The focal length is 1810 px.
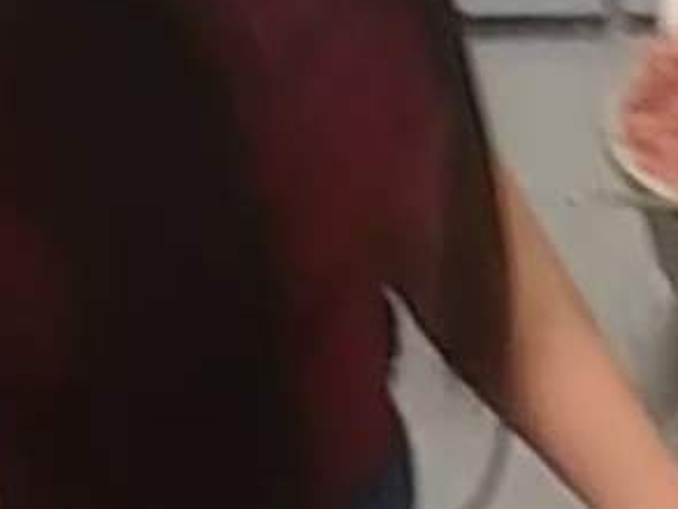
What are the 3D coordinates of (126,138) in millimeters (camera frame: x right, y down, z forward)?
(-65, -36, 572)

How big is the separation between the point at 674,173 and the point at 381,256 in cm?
24.3

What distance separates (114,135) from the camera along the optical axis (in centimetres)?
57.0

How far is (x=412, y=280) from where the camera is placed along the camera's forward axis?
0.78m

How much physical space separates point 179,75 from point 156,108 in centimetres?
1.2

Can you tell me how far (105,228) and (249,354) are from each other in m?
0.07

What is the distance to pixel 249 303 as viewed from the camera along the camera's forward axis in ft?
2.01

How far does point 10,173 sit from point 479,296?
0.29m

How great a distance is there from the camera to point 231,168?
1.937ft

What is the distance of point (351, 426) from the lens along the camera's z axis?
2.213 ft

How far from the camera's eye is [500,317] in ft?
2.64

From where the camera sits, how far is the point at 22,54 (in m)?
0.55

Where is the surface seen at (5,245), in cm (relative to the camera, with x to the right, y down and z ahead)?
(-10.2, -0.3, 57.6)

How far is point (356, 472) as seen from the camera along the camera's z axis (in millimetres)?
689

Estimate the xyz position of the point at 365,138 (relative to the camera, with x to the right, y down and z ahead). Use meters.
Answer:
(0.011, -0.048, 0.744)

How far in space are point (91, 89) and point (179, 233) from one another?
2.27 inches

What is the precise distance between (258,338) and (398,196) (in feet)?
0.52

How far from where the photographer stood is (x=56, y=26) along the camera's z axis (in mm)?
551
